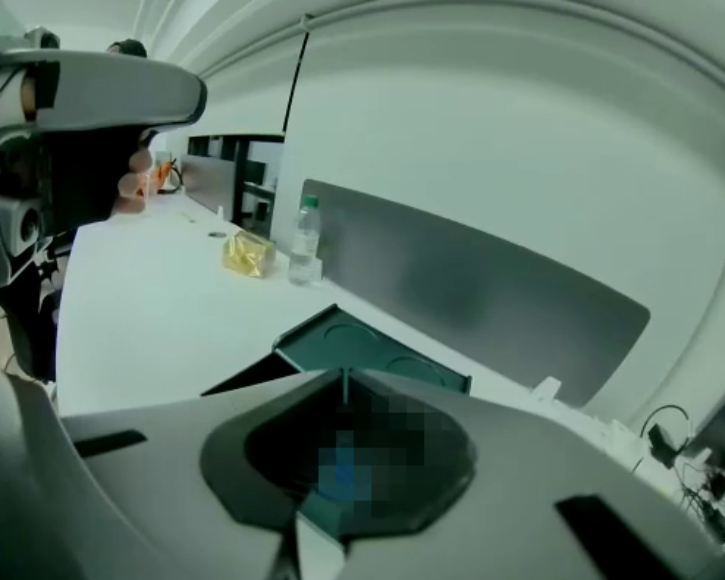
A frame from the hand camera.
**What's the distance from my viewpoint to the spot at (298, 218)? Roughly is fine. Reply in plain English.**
The spot at (298, 218) lies at roughly 19 inches from the camera.

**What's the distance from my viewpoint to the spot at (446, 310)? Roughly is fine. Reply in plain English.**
The spot at (446, 310) lies at roughly 17 inches from the camera.

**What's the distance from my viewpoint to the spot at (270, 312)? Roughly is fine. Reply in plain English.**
The spot at (270, 312) lies at roughly 17 inches from the camera.

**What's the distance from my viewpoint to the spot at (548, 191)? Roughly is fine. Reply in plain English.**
The spot at (548, 191) lies at roughly 18 inches from the camera.

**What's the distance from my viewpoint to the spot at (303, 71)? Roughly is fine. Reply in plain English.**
The spot at (303, 71) lies at roughly 29 inches from the camera.

